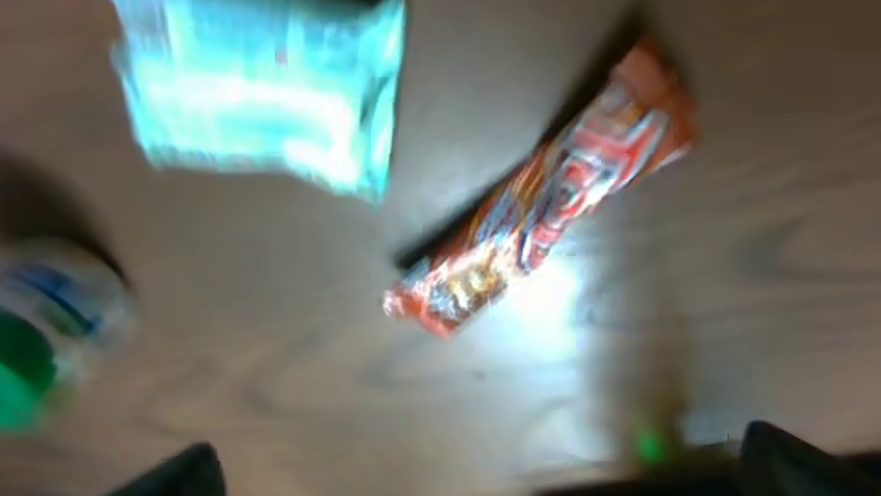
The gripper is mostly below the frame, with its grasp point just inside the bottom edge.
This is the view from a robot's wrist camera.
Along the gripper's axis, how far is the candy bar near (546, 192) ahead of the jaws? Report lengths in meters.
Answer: about 0.156 meters
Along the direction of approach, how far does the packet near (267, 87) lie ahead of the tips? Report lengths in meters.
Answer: about 0.148 meters
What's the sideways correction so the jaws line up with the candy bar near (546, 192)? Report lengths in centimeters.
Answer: right 3.3 centimeters
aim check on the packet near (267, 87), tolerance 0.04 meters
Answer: no
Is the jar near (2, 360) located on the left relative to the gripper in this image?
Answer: yes
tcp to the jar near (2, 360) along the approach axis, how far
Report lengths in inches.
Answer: about 5.0 inches
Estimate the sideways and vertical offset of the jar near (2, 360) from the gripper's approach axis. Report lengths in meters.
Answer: left 0.215 meters / down 0.058 meters
